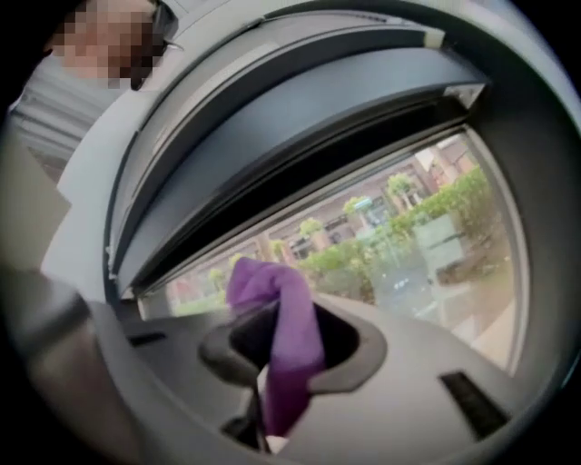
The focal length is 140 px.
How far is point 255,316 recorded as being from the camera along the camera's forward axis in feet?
0.233

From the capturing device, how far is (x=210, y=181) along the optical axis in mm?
97

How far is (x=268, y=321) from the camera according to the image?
8.1cm

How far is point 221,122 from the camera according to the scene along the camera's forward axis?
9.0 cm

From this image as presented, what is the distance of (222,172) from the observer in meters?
0.093

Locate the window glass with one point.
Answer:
(427, 237)

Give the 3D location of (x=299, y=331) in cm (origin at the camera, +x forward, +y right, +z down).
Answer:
(7.8, 0.4, 6.7)

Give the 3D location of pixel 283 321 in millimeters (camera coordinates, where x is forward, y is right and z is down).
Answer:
(84, -6, 63)

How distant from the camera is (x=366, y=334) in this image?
0.164 feet

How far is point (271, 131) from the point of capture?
81mm

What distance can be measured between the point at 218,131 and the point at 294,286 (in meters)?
0.142

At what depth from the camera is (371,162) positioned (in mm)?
111

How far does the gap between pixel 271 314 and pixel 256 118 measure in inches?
5.62
